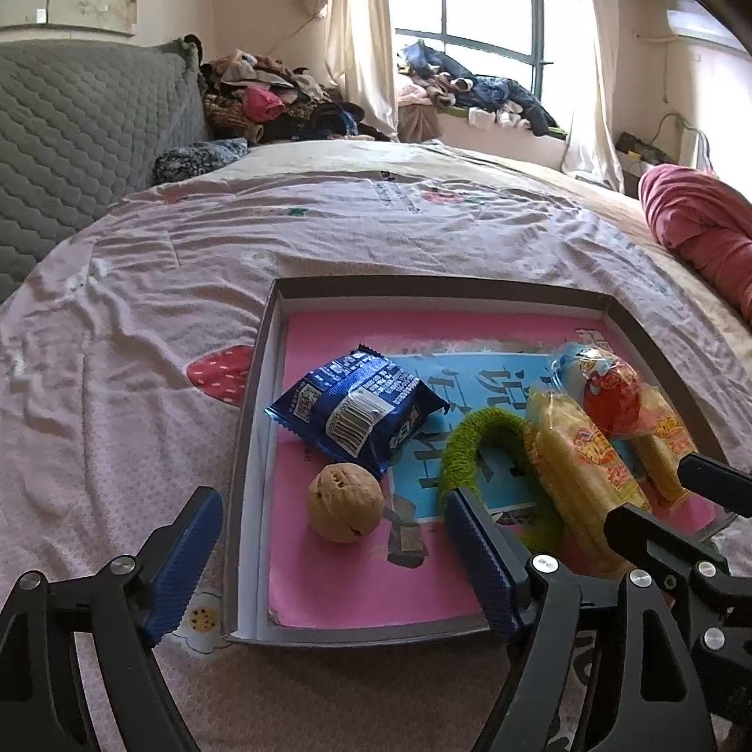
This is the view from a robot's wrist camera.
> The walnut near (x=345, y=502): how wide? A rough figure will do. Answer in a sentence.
I'd put it at 32 mm.
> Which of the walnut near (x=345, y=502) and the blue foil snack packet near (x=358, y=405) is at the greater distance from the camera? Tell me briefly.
Looks like the blue foil snack packet.
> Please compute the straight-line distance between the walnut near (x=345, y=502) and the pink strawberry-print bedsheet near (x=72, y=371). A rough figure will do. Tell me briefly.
approx 242 mm
